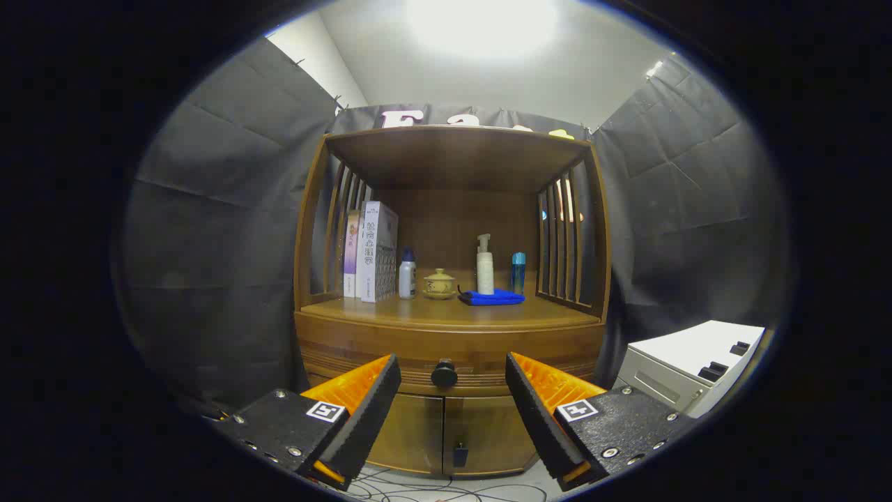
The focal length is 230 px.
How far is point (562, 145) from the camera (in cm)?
35.8
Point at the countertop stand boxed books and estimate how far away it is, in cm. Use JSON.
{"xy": [372, 252], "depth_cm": 47.1}
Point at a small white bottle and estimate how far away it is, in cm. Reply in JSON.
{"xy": [408, 275], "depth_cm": 54.5}
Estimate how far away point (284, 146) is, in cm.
80.5
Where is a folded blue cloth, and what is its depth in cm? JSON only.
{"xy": [493, 299], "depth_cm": 51.0}
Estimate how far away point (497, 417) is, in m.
0.323
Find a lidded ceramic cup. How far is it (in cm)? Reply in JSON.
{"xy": [440, 284], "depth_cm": 55.8}
